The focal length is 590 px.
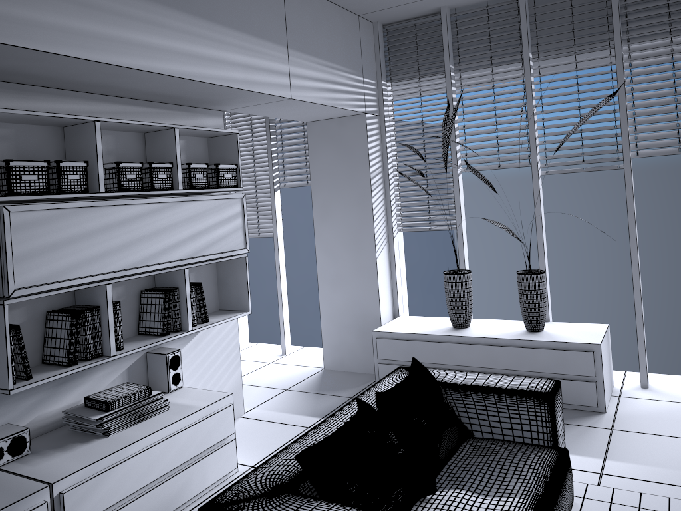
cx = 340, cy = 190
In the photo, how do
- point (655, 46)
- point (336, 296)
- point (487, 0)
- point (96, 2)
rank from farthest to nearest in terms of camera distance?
point (336, 296) → point (487, 0) → point (655, 46) → point (96, 2)

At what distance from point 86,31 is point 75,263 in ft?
3.58

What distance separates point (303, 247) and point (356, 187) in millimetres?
7674

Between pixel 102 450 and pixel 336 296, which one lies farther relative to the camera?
pixel 336 296

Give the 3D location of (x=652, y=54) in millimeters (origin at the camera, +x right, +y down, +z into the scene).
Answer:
(2261, -987, 4254)

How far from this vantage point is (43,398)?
296 centimetres

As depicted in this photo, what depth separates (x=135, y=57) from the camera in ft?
9.35

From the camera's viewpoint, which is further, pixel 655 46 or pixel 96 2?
pixel 655 46

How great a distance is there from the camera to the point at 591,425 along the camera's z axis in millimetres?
3646

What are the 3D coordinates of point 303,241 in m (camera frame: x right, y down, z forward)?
(-0.79, 1.11, 12.57)

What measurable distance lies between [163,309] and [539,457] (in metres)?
2.12

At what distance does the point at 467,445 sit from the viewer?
2819 millimetres

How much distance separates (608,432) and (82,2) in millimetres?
3703

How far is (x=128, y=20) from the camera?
111 inches

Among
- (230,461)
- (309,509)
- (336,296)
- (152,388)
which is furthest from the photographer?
(336,296)

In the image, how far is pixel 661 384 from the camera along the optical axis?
14.0ft

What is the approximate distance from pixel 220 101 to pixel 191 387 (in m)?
1.89

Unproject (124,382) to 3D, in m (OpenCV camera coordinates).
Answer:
(-1.25, 1.11, 3.39)

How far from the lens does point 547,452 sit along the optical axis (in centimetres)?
266

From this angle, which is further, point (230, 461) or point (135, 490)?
point (230, 461)

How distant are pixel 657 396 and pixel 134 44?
4.02 m

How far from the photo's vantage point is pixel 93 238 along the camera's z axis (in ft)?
9.62

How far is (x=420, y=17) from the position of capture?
5142mm
